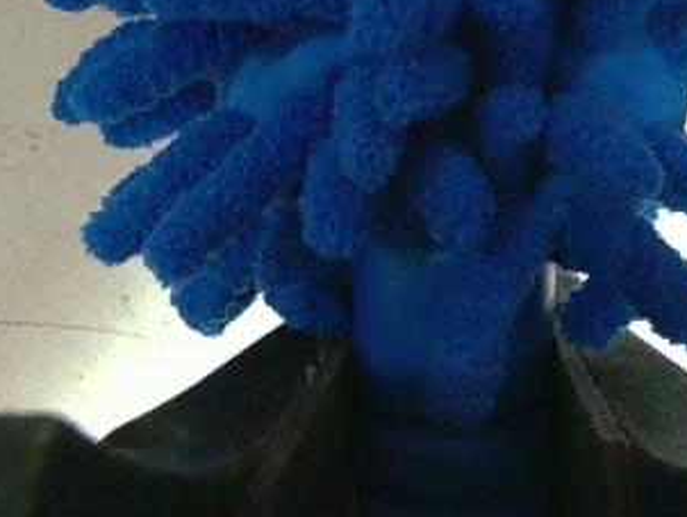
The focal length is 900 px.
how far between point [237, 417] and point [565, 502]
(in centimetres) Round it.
I get 3 centimetres.

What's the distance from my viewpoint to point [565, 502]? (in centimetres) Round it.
9 centimetres, roughly.

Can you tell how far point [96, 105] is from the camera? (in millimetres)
Approximately 107 millimetres.

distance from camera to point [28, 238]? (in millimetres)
The camera is 214 millimetres from point [28, 238].

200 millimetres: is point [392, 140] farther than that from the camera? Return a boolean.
False

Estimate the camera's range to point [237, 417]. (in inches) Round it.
Somewhere near 3 inches.

